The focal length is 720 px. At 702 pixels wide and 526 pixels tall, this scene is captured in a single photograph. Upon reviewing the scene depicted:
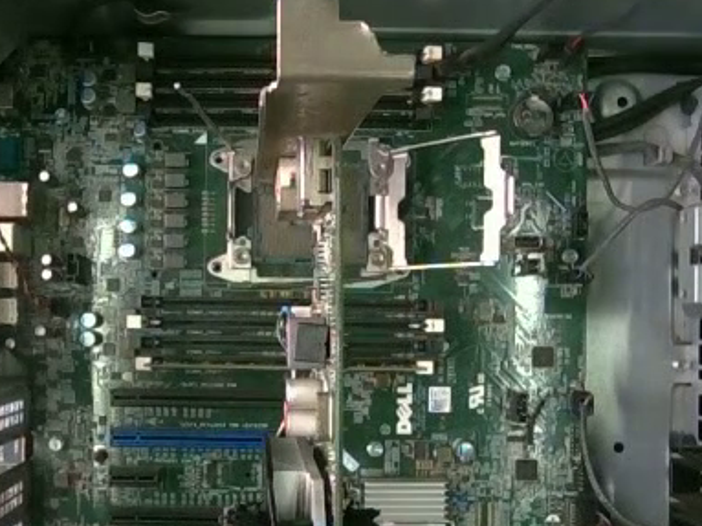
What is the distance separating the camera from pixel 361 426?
1.215 feet

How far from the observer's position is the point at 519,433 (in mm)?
377

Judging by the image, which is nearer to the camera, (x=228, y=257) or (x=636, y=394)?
(x=228, y=257)

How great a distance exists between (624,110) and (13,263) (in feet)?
1.077

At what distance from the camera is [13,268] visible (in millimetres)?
344

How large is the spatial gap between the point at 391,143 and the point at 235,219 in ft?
0.292

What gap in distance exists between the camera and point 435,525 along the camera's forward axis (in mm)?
364

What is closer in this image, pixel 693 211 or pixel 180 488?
pixel 693 211

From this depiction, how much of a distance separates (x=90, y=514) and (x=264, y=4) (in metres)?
0.270

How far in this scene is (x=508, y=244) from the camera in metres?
0.375

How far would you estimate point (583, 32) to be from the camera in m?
0.391

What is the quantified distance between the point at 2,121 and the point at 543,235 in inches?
11.19

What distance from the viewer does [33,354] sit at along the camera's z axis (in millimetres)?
355

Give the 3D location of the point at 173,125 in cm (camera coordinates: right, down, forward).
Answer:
(-9.3, -7.1, 37.3)

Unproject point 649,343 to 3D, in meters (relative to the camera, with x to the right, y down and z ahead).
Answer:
(0.159, 0.044, 0.404)

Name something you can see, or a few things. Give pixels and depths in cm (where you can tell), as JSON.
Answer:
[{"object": "cpu socket", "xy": [380, 211], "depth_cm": 37.3}, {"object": "silver bracket", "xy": [327, 66]}]

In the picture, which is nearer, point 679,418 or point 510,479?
point 510,479

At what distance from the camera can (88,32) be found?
1.201ft
